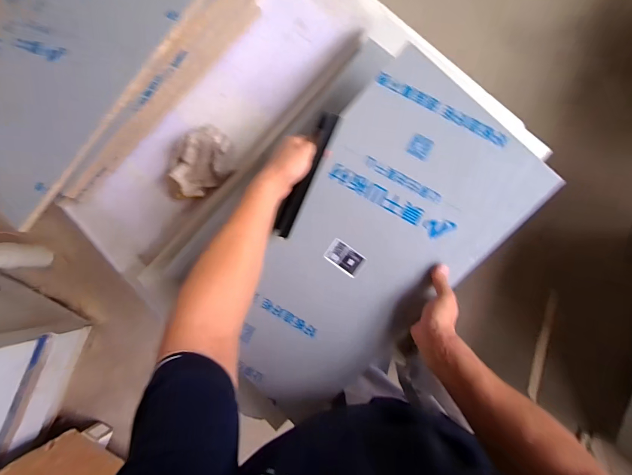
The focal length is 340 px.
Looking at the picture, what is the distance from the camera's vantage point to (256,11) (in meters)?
0.753

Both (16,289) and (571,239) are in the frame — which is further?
(16,289)

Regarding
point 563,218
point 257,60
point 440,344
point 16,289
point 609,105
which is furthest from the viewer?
point 16,289

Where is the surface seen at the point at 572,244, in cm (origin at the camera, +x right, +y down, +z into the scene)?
(99.8, 2.8, 129.6)

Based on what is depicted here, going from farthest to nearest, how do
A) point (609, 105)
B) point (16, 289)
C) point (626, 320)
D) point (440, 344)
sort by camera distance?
point (16, 289), point (609, 105), point (626, 320), point (440, 344)

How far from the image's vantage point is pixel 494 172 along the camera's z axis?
0.521m

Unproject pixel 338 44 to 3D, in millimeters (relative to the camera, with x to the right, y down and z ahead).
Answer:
(47, -401, 709)

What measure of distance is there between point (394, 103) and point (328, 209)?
7.85 inches

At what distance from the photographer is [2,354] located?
1157 mm

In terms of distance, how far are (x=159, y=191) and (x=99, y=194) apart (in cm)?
13.0

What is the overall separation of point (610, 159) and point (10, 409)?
2.353 m

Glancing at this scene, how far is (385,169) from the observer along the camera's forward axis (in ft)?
1.791

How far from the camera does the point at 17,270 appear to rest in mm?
1576

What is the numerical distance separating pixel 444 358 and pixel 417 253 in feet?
0.534

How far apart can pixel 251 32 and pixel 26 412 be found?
1.590 metres

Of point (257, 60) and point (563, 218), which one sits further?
point (563, 218)

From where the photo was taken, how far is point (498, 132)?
20.22 inches

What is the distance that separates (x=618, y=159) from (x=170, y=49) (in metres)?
1.455

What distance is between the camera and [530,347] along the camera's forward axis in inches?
48.53

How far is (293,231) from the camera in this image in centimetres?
58.5

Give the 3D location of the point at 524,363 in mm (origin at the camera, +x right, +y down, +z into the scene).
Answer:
(781, 474, 1249)

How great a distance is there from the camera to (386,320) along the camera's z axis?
1.818ft

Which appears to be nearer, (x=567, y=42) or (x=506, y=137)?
(x=506, y=137)
